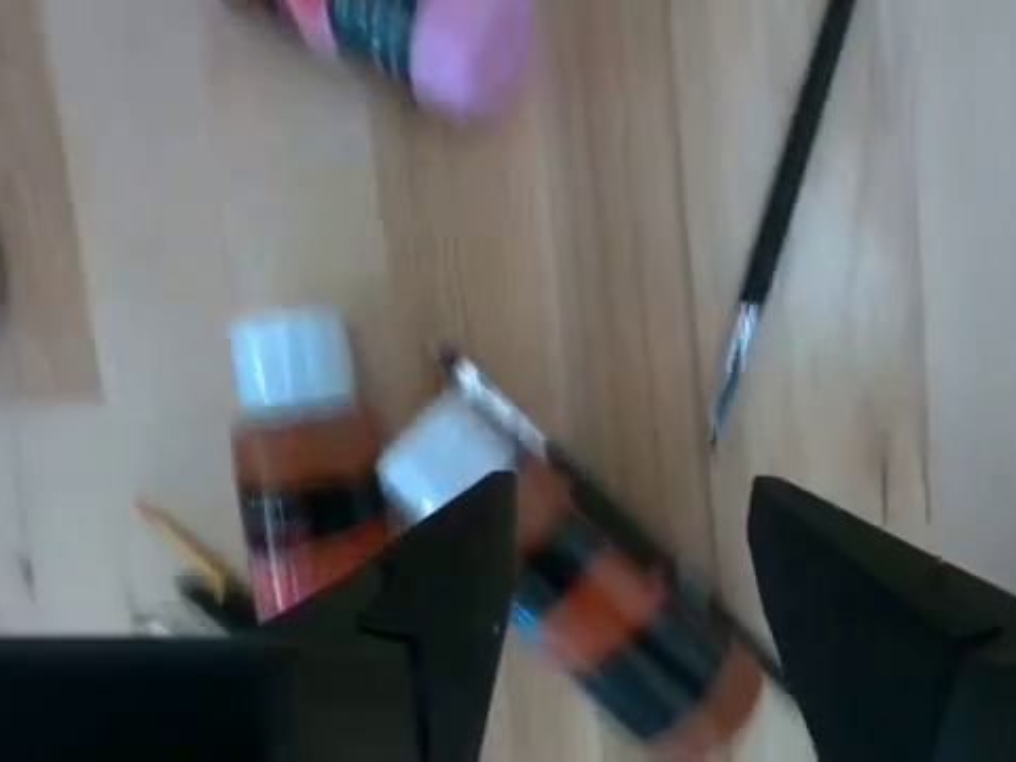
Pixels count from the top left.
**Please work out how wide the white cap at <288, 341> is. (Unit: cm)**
About 2.5 cm across.

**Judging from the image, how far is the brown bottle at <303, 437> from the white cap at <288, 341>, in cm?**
2.2 cm or so.

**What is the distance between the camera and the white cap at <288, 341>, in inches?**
Roughly 6.1 in from the viewpoint.

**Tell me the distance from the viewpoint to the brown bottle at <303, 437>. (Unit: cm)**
The brown bottle at <303, 437> sits about 15.5 cm away.

